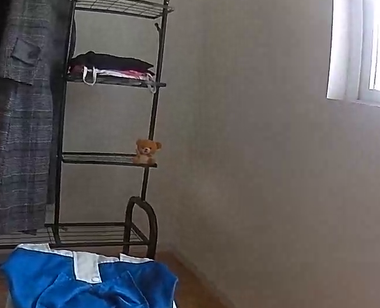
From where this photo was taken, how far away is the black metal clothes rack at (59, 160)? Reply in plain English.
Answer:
From the viewpoint of this photo, the black metal clothes rack at (59, 160) is 126.3 centimetres away.
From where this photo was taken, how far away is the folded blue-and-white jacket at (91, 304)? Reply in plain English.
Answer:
From the viewpoint of this photo, the folded blue-and-white jacket at (91, 304) is 56.0 centimetres away.
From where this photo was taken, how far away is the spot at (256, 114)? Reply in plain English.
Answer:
From the viewpoint of this photo, the spot at (256, 114) is 141.5 centimetres away.
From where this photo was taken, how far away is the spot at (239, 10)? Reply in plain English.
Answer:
From the viewpoint of this photo, the spot at (239, 10) is 152.9 centimetres away.
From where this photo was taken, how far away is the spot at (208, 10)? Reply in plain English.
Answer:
From the viewpoint of this photo, the spot at (208, 10) is 175.9 centimetres away.
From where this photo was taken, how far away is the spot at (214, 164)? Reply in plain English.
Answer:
From the viewpoint of this photo, the spot at (214, 164) is 166.6 centimetres away.
